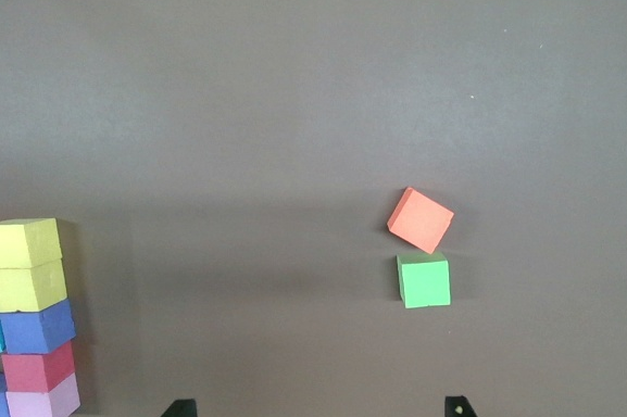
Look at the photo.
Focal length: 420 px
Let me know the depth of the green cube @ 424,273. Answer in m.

~0.532 metres

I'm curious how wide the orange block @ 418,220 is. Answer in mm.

~67 millimetres

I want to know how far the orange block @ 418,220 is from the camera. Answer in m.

~0.518 metres

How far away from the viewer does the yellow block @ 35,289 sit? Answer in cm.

~56.0 centimetres

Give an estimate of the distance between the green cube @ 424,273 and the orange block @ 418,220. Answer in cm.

~6.7 centimetres

